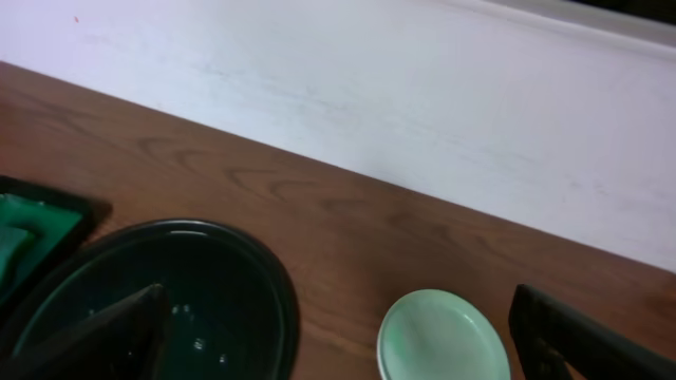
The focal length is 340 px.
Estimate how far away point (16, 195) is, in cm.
55.0
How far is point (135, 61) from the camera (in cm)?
67.2
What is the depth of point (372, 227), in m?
0.632
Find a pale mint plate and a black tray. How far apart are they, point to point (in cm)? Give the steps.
Pale mint plate: pixel (444, 340), depth ≈ 50.0 cm
Black tray: pixel (243, 276), depth ≈ 52.6 cm
Offset in the image plane ≈ 31.3 cm
Depth offset = 52.6 - 50.0 = 2.6 cm
Distance = sqrt(offset in the image plane^2 + depth offset^2) = sqrt(31.3^2 + 2.6^2) = 31.4 cm
